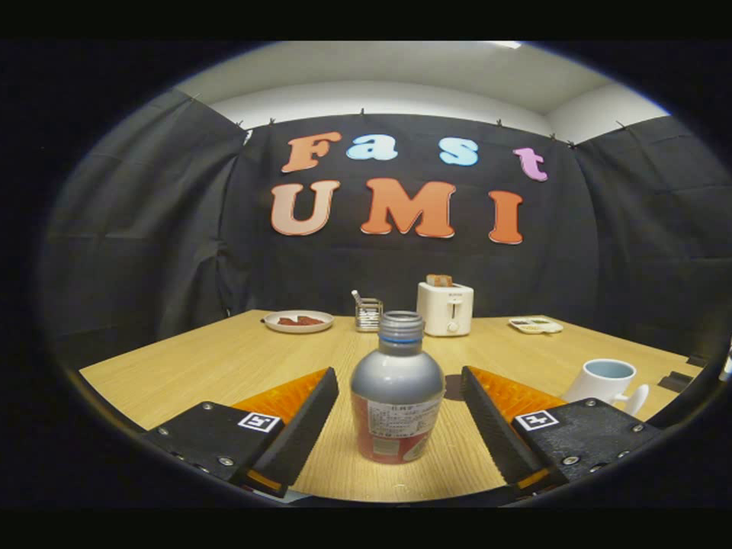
Operator: How much farther away does the spot at (x=520, y=194) sit than the pale wood-grain counter at (x=218, y=366) in cm?
Robot: From the viewpoint, the spot at (x=520, y=194) is farther than the pale wood-grain counter at (x=218, y=366) by approximately 52.7 cm.
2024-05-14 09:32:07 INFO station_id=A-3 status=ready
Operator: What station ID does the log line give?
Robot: The log line gives the station ID as A-3.
Operator: Measure the spot at (x=520, y=194) to the pale wood-grain counter at (x=218, y=366), straight line. I need it in cm.
Robot: A string stretched from the spot at (x=520, y=194) to the pale wood-grain counter at (x=218, y=366) would measure 127.4 cm.
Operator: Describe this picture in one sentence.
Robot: A two-jawed gripper reaches towards a grey bottle on a wooden table, with a mug, a toaster and a plate also on the table and colourful letters on a black curtain behind.
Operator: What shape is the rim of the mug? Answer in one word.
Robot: Round
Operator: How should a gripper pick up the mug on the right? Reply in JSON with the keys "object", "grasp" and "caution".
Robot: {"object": "mug", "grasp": "close the jaws on the handle or around the body", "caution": "keep it upright in case there is liquid inside"}
